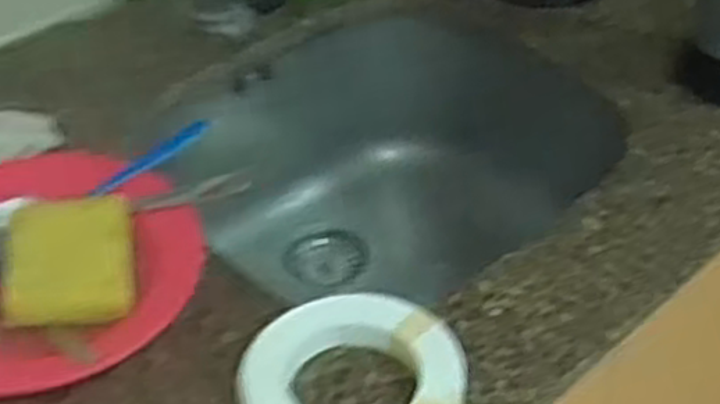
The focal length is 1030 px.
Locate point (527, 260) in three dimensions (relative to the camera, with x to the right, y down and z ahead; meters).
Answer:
(0.125, 0.043, 0.762)

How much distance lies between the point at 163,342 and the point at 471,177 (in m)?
0.473

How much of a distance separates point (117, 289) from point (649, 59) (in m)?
0.510

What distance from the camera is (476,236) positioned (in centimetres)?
108.7

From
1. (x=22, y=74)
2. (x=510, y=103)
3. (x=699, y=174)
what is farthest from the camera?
(x=510, y=103)

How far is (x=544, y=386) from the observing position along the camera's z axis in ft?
2.213

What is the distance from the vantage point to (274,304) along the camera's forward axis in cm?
73.4

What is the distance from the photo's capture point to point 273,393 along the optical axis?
0.652 meters

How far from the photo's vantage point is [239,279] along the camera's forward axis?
748 millimetres

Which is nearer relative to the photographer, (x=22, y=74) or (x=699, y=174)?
(x=699, y=174)

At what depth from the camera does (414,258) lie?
106.4 cm

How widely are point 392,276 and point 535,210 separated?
0.170m

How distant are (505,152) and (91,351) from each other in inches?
21.14

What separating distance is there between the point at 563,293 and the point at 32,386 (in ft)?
1.181

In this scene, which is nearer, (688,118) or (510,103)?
(688,118)

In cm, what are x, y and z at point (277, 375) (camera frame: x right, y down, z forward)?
(-5.2, 11.1, 66.1)

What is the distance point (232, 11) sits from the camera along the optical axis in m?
0.947

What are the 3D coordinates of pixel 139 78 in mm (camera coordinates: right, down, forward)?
(-185, -104, 927)

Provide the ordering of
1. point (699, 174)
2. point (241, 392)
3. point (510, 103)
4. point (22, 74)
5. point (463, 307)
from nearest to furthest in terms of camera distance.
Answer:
point (241, 392), point (463, 307), point (699, 174), point (22, 74), point (510, 103)

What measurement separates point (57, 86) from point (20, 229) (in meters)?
0.216

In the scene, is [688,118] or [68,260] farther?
[688,118]

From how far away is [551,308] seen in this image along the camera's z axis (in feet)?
2.367

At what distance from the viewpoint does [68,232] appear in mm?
727
